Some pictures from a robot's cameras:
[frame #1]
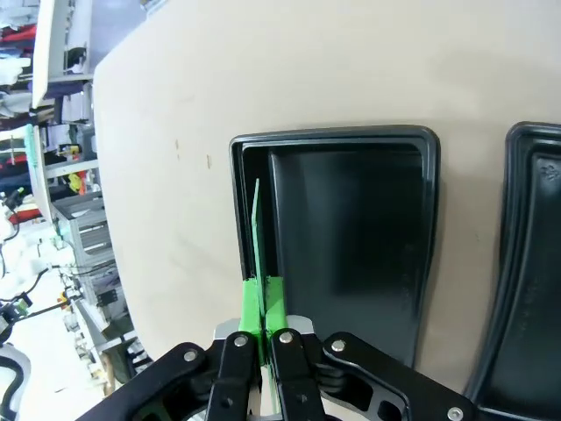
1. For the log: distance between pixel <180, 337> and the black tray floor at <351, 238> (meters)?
about 0.352m
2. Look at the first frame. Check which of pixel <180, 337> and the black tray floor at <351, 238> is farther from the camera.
pixel <180, 337>
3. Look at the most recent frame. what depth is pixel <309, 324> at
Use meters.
about 0.122m
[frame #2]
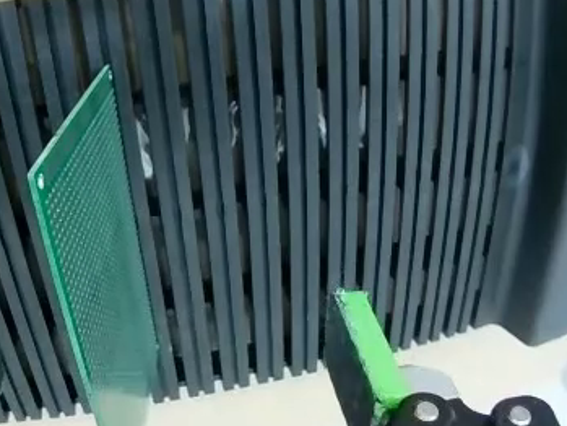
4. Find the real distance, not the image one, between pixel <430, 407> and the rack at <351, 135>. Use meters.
about 0.127m
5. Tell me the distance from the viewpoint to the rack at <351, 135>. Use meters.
about 0.211m
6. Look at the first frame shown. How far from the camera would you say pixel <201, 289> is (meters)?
about 0.353m
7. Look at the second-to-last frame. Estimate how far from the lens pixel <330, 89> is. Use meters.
about 0.187m
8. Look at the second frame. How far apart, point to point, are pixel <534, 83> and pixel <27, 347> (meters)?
about 0.232m
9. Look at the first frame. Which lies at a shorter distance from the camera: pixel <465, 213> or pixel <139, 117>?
pixel <465, 213>
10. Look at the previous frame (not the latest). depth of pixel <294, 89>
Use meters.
about 0.205m
